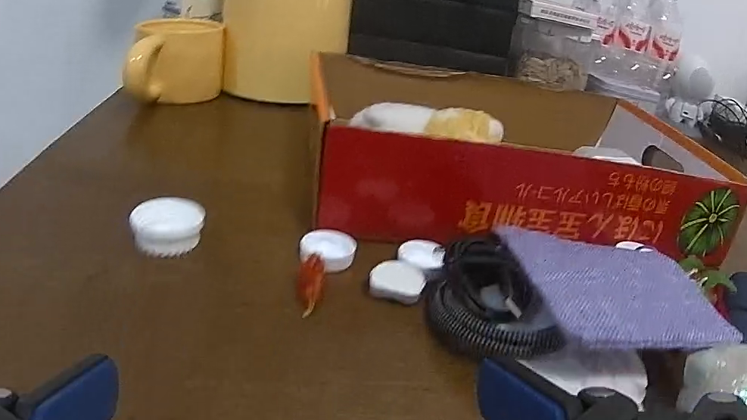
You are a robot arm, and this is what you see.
### If the image were mirrored left to right before planning, on which side, left or right, would the white cap at (x=165, y=228) appear?
right

### Starting at the middle of the photo, does the path to the yellow mug at (x=173, y=63) head away from or towards the right border?
away from

